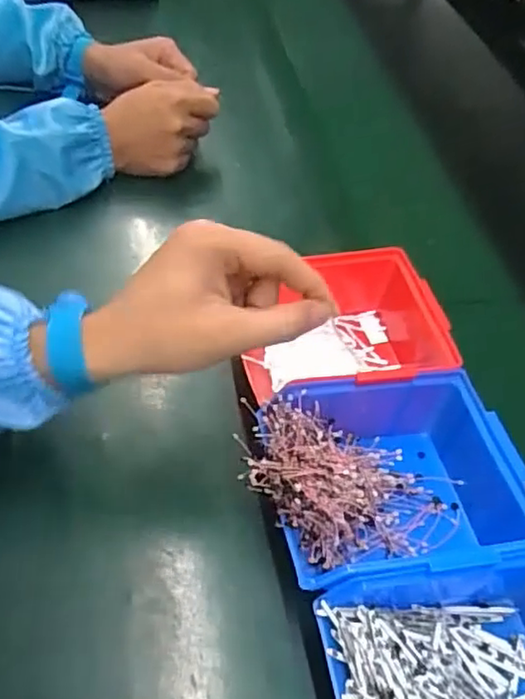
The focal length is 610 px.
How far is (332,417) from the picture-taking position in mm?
409

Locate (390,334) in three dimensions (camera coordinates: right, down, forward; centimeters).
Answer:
(10.0, -1.1, 51.1)

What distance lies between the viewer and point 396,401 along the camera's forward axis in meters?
0.413

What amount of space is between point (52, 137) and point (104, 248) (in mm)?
115

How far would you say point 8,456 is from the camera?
0.394 meters

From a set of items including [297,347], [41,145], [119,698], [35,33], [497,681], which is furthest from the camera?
[35,33]

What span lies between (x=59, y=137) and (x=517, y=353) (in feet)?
1.481

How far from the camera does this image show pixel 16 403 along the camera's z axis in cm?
32.7

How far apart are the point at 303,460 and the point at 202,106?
386 millimetres

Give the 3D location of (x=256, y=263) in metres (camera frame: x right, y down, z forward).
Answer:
(-0.005, -0.045, 0.331)

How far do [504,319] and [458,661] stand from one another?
1.040 ft

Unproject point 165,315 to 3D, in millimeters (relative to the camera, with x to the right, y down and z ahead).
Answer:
(-51, -17, 310)

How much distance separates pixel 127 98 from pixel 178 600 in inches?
17.92

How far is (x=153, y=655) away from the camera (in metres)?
0.329

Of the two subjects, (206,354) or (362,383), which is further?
(362,383)

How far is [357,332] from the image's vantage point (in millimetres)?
507

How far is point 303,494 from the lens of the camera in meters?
0.355

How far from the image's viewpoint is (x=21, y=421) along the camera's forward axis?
13.08 inches

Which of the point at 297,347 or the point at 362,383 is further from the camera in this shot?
the point at 297,347

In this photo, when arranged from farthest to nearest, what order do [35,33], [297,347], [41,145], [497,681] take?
[35,33] > [41,145] > [297,347] > [497,681]

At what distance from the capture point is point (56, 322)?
0.331 m
